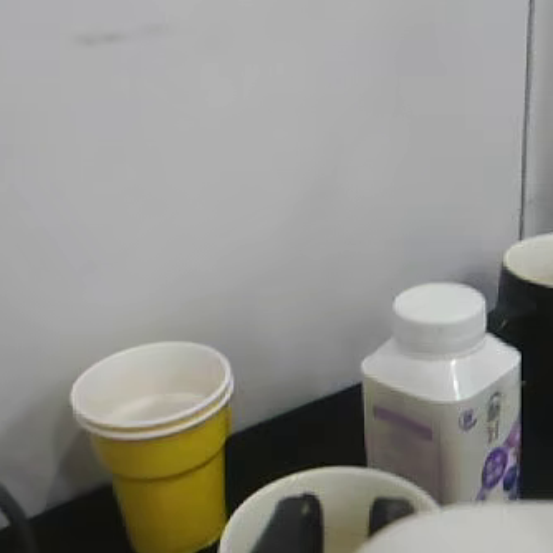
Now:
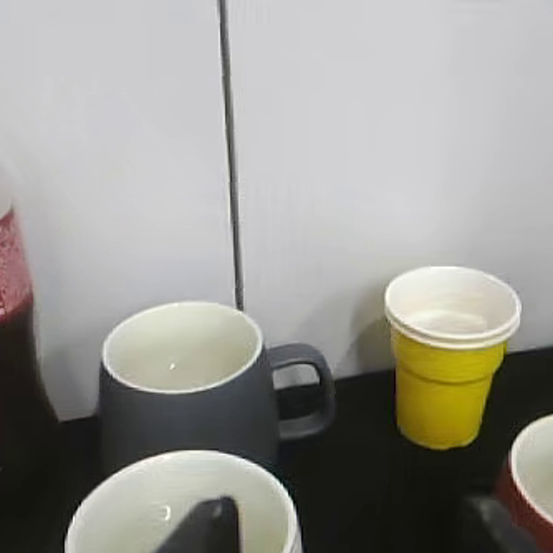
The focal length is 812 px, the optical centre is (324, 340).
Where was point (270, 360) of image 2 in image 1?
out of view
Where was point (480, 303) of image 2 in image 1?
[186, 377]
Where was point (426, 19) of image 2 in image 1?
[39, 75]
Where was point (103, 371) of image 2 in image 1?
out of view
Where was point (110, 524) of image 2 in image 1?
out of view
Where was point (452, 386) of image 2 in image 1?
[177, 479]
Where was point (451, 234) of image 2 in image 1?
[145, 310]
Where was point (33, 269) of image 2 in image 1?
out of view
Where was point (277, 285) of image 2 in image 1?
out of view
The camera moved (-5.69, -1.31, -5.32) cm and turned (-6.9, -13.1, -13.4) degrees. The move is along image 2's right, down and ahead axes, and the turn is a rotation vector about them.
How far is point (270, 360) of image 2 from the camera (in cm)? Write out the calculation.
In image 1: out of view, so can't triangulate
Depth ≈ 40.4 cm
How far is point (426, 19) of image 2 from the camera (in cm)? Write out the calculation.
In image 1: (39, 75)
Lens distortion: small
Corrected for the turn = (39, 75) rotated by (6.9, 13.1, 13.4) degrees = (304, -62)
Parallax in x = 304 - 426 = -122 px
Pixels from centre = 304 - 324 = -20 px
Depth = (focal length × move right - pixels from centre × move ahead) / parallax = (812 × (-5.69) - (-20) × (-5.32)) / (-122) = (-4620.28 - 106.4) / (-122) = -4726.68 / (-122) = 38.7 cm
